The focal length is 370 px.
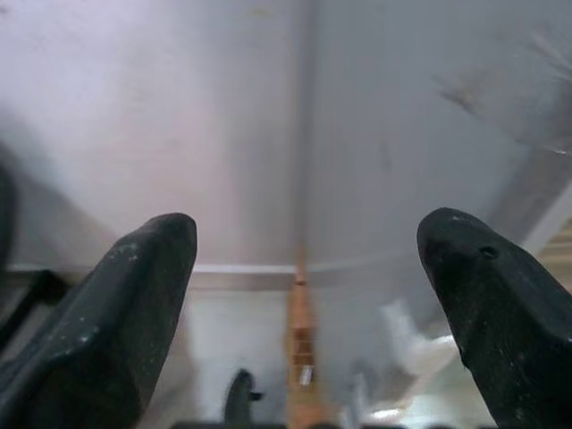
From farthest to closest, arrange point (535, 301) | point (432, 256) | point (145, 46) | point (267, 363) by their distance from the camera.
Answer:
point (267, 363), point (145, 46), point (432, 256), point (535, 301)

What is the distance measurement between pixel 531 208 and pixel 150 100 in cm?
56.8

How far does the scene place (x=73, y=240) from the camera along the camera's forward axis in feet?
2.715

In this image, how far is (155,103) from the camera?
22.81 inches

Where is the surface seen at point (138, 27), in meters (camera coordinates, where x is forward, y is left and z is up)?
(0.496, 0.203, 0.255)

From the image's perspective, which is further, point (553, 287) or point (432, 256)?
point (432, 256)

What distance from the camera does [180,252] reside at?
0.090 metres

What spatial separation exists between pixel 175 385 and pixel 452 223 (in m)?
0.859

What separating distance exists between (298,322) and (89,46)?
56.9cm

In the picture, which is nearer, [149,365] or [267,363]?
[149,365]

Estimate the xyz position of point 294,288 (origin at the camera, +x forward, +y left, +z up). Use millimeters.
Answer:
(767, -13, -156)

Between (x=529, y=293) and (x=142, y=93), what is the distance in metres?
0.605

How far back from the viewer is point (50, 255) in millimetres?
857

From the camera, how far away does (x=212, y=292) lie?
93.6cm

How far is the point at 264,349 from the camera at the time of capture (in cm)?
84.8

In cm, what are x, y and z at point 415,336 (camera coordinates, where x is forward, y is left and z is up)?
(19.7, -6.9, -6.6)

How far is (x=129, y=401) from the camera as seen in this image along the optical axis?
6.6 cm

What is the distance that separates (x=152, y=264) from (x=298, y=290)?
0.701 meters

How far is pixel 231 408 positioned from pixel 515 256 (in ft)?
2.702

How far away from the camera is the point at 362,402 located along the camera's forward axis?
295mm

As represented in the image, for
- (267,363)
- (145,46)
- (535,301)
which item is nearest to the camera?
(535,301)

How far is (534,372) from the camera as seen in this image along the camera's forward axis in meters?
0.061
